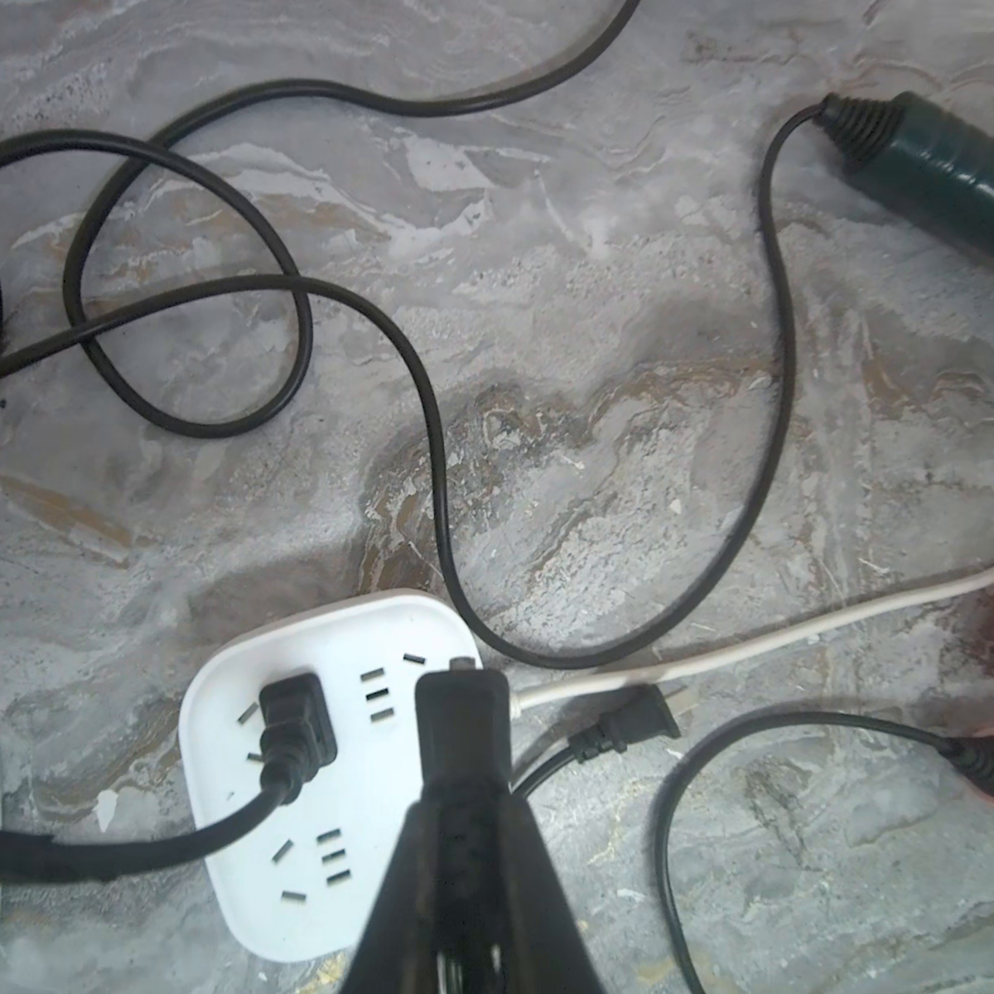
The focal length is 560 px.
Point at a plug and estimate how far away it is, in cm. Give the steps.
Location: (297, 736)
Endpoints: (261, 740), (335, 737)
Span in pixels = √((335 − 261)² + (740 − 737)²) = 74 px
True span ≈ 2.2 cm
Depth = focal length × true span / span in pixels = 560 × 2.2 / 74 = 16.6 cm
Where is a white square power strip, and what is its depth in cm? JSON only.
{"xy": [297, 878], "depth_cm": 17.1}
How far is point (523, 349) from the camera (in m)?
0.23
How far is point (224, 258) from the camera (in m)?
0.20
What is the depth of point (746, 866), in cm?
23.6
